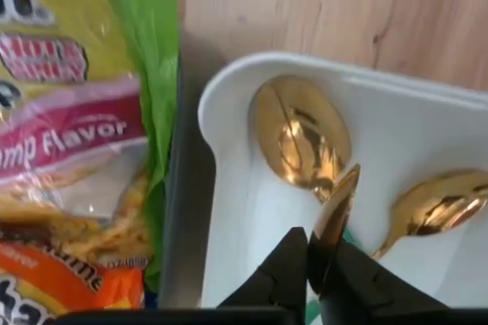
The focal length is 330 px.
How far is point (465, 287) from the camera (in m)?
0.191
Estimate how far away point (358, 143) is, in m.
0.170
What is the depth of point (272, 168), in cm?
16.4
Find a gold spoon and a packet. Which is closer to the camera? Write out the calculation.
Gold spoon: at (446, 200), depth ≈ 15.9 cm
Packet: at (26, 284), depth ≈ 10.3 cm
Comparison: 10.3 < 15.9
Closer: packet
